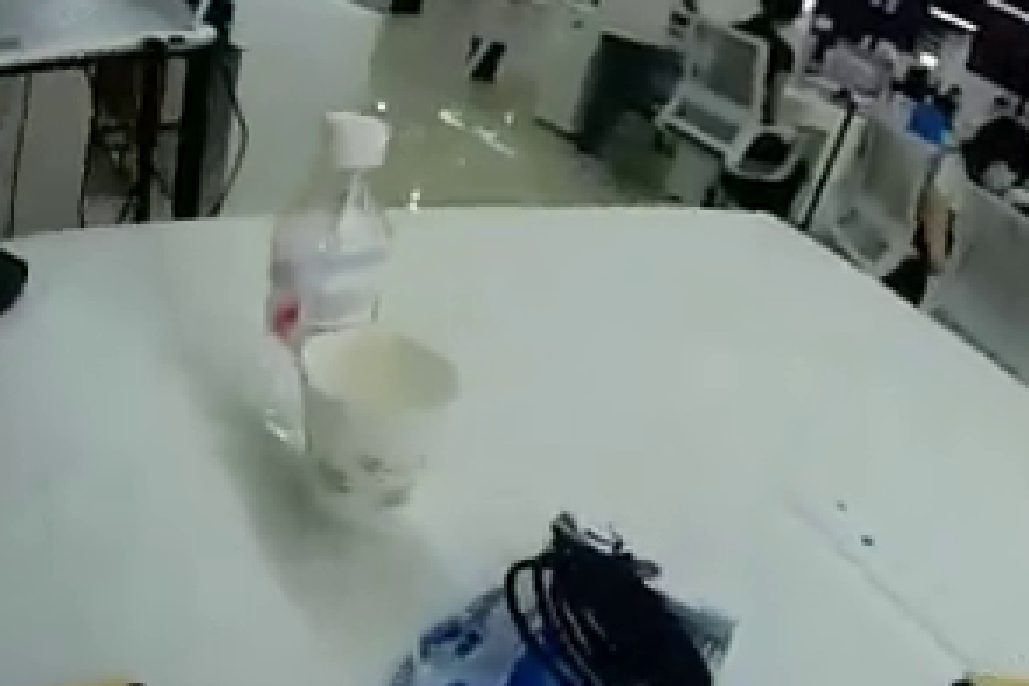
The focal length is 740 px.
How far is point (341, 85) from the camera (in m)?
2.01
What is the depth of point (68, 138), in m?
1.44
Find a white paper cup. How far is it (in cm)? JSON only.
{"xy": [386, 421], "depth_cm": 30.4}
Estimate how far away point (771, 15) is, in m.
2.65
